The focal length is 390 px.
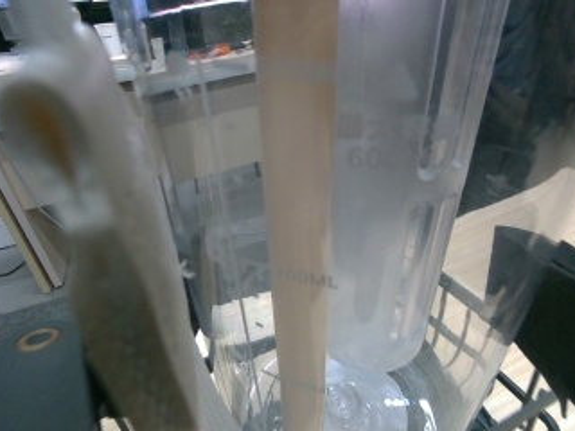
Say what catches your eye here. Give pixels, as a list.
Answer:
- clear measuring cup (385,180)

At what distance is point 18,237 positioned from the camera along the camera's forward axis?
1392mm

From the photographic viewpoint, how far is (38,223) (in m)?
1.446

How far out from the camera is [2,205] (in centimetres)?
132.1

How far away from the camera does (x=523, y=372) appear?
27.0 centimetres

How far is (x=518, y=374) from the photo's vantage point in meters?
0.270
